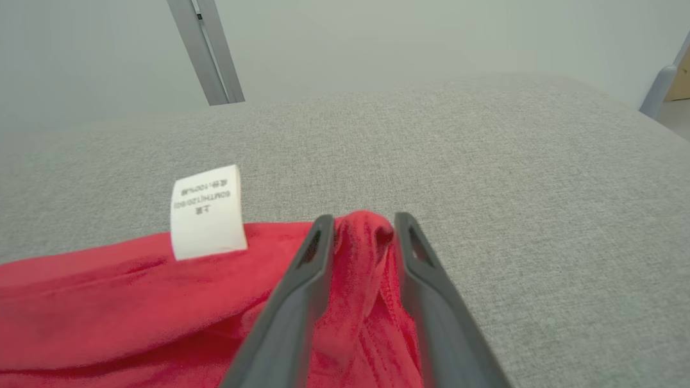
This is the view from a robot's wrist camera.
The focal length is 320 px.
Input: What's the camera depth reading for pixel <605, 221> in millimeters? No need to be exact. Digits only.
Output: 188
Input: How far away does pixel <558, 129> sit from the point where this was shot in millimeters? No need to be exact. Digits only.
Output: 269
Input: Need depth of pixel <438, 285> from the camera. (Unit: millimeters) No need to be exact. Digits only.
Output: 72
Input: is the camera less than 300 mm away from pixel <113, 48>
Output: no
Input: need distance pixel <113, 48> to pixel <605, 221>
(Unit: millimeters) No need to be exact. Digits only.
Output: 759
Input: Which of pixel <279, 112> or pixel <277, 168> is the shorter distance from the camera?
Output: pixel <277, 168>
